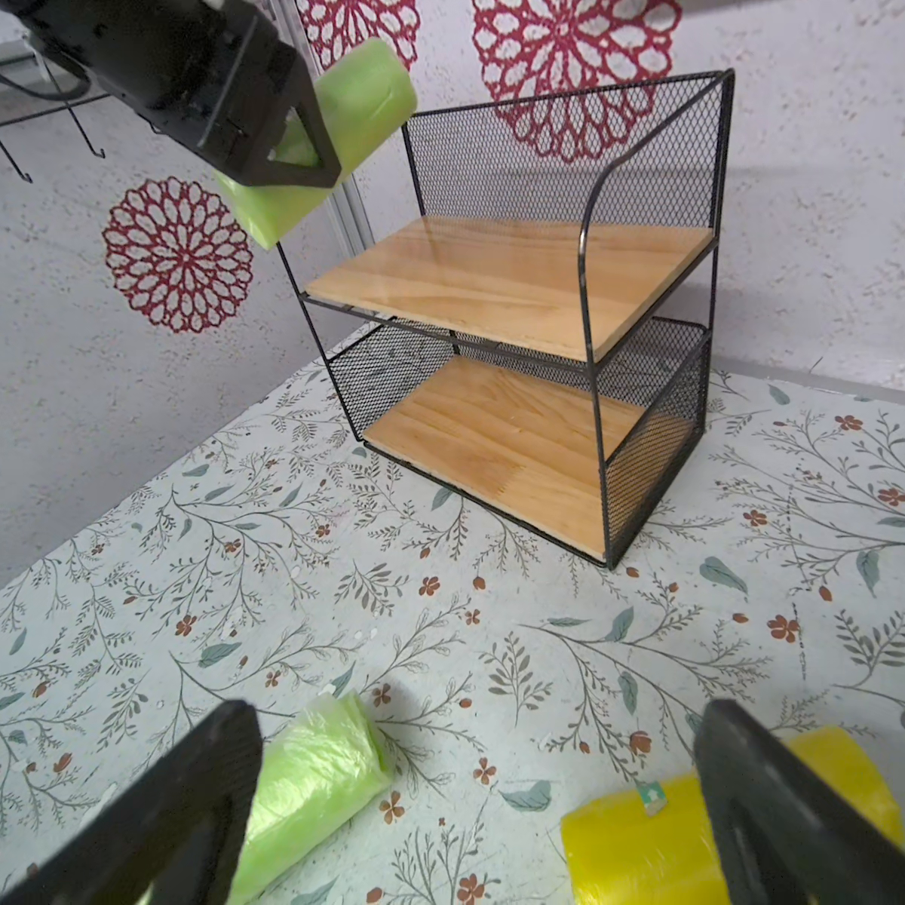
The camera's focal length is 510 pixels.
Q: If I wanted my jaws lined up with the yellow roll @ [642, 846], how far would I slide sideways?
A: Probably 69 millimeters to the right.
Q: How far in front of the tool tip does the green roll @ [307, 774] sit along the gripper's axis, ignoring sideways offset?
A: It's 103 millimeters.
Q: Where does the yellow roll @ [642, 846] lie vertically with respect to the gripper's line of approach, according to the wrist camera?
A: It's 149 millimeters down.
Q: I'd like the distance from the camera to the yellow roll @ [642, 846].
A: 213 millimeters, roughly.
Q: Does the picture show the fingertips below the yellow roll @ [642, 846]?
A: No.
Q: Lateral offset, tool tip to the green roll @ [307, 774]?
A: Roughly 91 millimeters to the left.
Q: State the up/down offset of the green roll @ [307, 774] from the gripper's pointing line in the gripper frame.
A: Around 178 millimeters down, I think.
